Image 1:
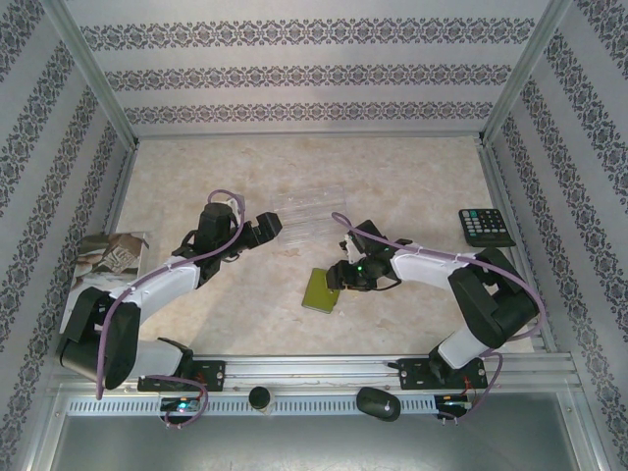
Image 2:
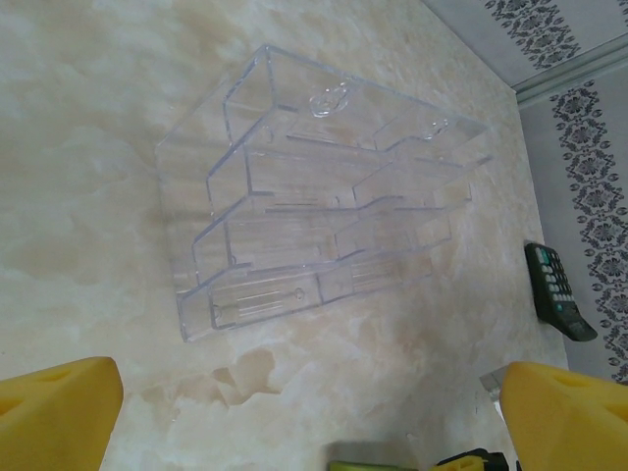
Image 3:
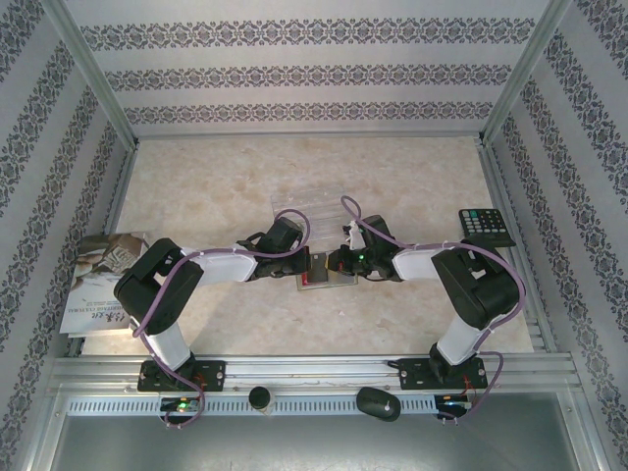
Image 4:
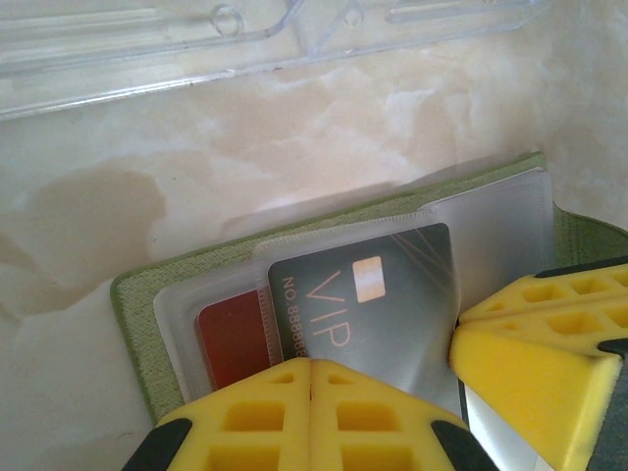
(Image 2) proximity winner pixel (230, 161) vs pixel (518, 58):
Pixel (230, 161)
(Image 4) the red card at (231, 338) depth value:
90 mm
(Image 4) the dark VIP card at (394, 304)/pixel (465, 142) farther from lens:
Pixel (465, 142)
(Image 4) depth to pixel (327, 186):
108 mm
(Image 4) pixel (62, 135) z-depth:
77 mm
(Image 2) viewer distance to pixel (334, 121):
311 mm
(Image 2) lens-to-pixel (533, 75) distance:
722 mm
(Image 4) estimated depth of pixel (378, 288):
101 mm
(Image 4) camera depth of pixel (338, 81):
108 mm
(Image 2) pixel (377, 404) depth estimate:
278 mm
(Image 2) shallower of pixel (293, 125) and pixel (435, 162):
Pixel (293, 125)
